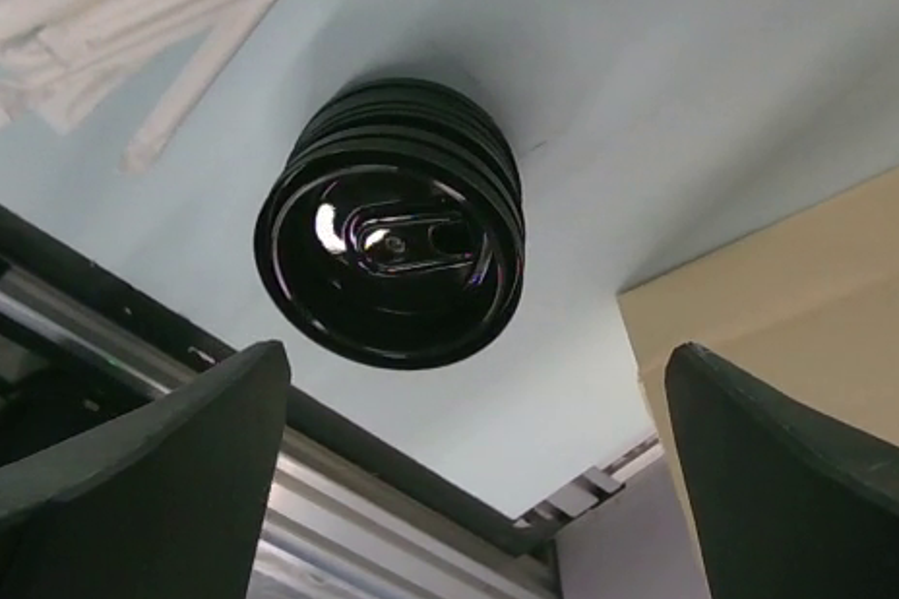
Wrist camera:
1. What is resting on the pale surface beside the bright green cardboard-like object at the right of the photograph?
The cardboard-like object at the right is tan rather than bright green, and a glossy round object rests on the surface beside it.
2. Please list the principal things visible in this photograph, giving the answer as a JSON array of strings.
["glossy black round object with a ridged side", "white elongated items", "tan cardboard-like object", "pale flat surface", "metallic rails", "two dark gripper jaws"]
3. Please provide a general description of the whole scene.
A glossy, round item with a ridged side rests on a pale, flat surface, with white elongated items at the upper left and a cardboard-like object at the right. Metallic rails run along the lower left edge of the surface. Two gripper jaws extend into the view from the lower corners.
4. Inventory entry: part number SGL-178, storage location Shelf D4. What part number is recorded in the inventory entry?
The recorded part number is SGL-178.
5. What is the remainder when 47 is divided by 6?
The remainder when 47 is divided by 6 is 5.
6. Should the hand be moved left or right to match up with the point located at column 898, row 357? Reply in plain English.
Right!
